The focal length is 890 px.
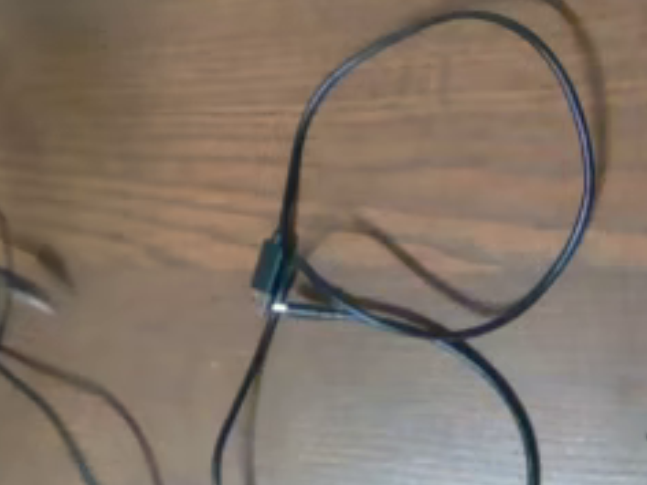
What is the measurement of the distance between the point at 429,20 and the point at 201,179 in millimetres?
157

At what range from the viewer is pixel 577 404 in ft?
1.36

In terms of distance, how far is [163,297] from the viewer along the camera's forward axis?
1.691 feet

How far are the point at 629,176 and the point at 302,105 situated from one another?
0.568 ft

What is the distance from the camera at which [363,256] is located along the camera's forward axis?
0.46m

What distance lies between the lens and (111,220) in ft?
1.76

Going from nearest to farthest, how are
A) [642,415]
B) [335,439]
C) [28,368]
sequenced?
1. [642,415]
2. [335,439]
3. [28,368]

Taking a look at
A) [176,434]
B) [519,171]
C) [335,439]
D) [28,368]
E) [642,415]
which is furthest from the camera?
[28,368]

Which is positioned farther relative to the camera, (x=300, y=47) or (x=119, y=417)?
(x=119, y=417)

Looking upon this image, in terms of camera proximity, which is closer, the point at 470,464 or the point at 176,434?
the point at 470,464

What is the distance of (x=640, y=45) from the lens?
1.343 feet

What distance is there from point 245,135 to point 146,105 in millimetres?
73

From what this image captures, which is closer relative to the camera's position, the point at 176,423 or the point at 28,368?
the point at 176,423

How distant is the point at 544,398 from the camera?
0.42m

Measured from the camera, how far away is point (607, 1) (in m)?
0.42

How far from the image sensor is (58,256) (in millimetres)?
551

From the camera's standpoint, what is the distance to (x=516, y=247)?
430 millimetres

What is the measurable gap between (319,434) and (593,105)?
21.3 cm

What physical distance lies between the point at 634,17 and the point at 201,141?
24.1 cm

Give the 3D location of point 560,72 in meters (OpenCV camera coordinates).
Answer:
(0.105, -0.076, 0.392)

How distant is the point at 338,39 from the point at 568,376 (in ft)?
0.68

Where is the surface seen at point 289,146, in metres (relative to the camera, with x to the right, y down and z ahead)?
(-0.019, -0.053, 0.486)

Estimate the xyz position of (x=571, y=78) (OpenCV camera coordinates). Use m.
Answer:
(0.118, -0.079, 0.422)
